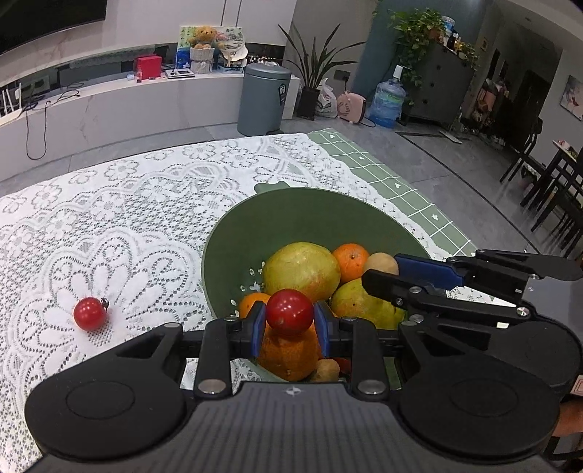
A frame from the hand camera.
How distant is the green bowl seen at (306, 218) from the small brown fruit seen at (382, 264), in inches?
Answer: Somewhere around 4.3 in.
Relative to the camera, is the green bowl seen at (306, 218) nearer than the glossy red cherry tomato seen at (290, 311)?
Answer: No
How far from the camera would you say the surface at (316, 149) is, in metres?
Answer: Roughly 0.515 m.
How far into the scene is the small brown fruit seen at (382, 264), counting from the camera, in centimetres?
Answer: About 18.1 cm.
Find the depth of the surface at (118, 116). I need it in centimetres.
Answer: About 106.3 cm from the camera.
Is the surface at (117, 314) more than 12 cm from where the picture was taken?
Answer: Yes
